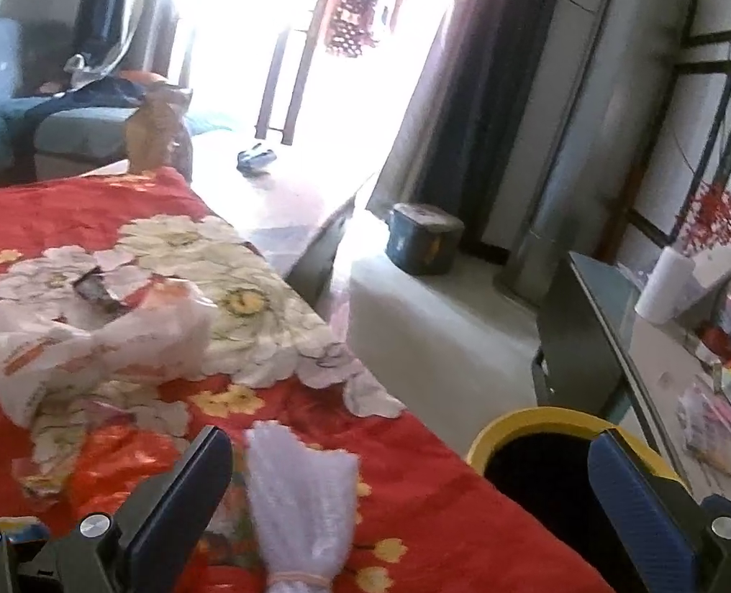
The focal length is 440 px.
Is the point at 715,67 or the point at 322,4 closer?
the point at 715,67

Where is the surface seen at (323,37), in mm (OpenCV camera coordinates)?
(-288, -1558, 2329)

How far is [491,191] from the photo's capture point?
6.819 feet

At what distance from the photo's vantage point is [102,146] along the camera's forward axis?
1.466 meters

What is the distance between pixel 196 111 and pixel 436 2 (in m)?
1.606

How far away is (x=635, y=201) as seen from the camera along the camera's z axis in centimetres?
169.0

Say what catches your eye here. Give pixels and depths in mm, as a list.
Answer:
- red-covered counter (486, 566): 201 mm

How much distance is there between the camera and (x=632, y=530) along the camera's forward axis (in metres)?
0.072

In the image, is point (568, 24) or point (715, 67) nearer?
point (715, 67)

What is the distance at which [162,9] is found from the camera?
6.873ft

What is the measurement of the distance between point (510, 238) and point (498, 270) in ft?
0.575

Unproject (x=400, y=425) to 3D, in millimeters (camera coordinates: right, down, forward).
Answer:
(23, 87, 290)

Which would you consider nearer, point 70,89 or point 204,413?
point 204,413

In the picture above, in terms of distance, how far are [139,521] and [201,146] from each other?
157.1 cm

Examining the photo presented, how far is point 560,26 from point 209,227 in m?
1.948

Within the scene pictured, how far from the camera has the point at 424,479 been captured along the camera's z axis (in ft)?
0.832

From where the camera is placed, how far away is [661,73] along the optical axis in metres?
1.423

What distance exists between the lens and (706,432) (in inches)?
21.47
